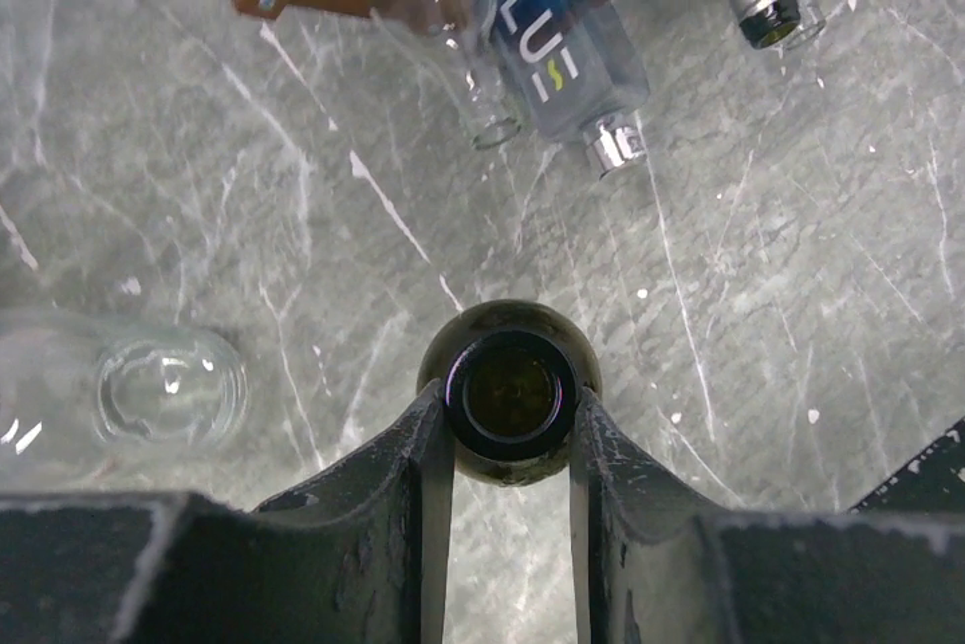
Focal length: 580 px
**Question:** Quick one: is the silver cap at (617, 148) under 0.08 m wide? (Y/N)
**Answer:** Y

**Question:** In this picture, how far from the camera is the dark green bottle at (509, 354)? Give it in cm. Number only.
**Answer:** 14.1

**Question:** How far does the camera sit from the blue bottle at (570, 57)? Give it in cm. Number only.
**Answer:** 34.0

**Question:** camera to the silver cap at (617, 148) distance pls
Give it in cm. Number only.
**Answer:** 35.6

